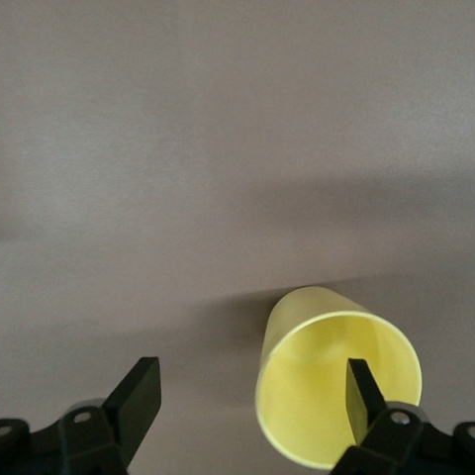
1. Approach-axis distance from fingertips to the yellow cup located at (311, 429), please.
30 mm along the approach axis.
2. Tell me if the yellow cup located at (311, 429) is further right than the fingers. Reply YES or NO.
YES.
